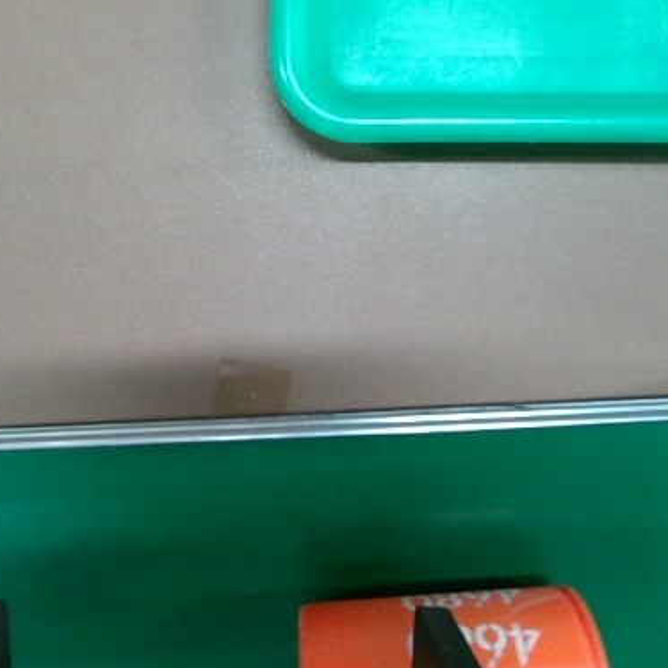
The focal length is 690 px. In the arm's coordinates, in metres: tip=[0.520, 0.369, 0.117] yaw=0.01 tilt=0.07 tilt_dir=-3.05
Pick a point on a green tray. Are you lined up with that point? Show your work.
Green tray: at (414, 41)
Where the gripper would land: (239, 541)
Gap right in the image ≈ 0.061 m
Gap up in the image ≈ 0.169 m
Image right, in the arm's axes = (cos(yaw), sin(yaw)) = (cos(0.01), sin(0.01)) = (1.000, 0.010)
Image up, in the arm's axes = (-sin(yaw), cos(yaw)) = (-0.010, 1.000)
Move = gap right × image right + gap up × image up = 0.061 × (1.000, 0.010) + 0.169 × (-0.010, 1.000) = (0.059, 0.170) m
Target = tip + move = (0.520, 0.369) + (0.059, 0.170) = (0.579, 0.539) m
Length of the move = √(0.059² + 0.170²) = 0.180 m
Lined up (within 0.02 m)? 0.180 ≥ 0.02, so no
